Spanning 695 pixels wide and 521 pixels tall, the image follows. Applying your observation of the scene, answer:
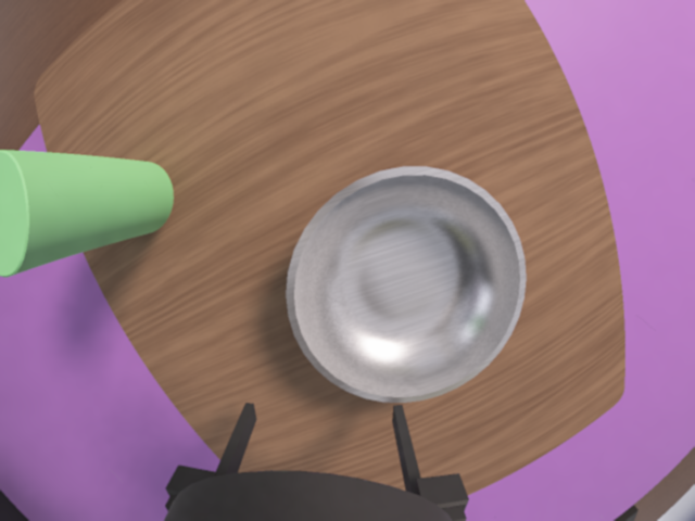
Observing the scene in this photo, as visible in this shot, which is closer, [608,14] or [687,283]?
[608,14]

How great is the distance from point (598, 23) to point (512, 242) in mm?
171

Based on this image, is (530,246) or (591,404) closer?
(530,246)

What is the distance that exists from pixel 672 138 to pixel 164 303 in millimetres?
347

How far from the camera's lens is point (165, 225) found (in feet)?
0.46

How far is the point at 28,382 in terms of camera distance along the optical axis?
15.7 centimetres

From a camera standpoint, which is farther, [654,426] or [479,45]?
[654,426]

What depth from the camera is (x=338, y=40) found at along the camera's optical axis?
0.409ft

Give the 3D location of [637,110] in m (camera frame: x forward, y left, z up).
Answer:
(0.134, -0.188, 0.097)

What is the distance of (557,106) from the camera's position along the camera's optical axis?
133 millimetres

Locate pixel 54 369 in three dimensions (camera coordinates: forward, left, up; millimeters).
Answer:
(155, 208, -78)

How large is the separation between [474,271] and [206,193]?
0.13 metres

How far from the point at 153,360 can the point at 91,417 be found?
9.5 cm

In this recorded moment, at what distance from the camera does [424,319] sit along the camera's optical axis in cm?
14.9

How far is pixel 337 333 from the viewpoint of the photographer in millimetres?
141

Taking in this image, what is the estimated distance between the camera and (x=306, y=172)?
0.14 meters

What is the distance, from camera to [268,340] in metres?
0.15
